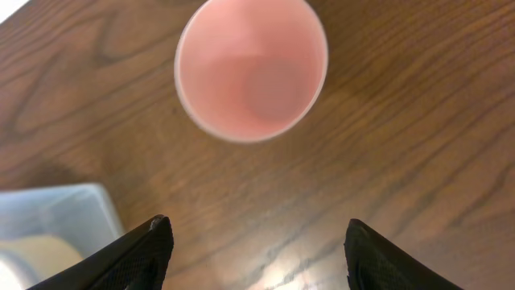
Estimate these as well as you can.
In a straight line, how far is the pink cup from the fingertips? A rough figure will do.
137 mm
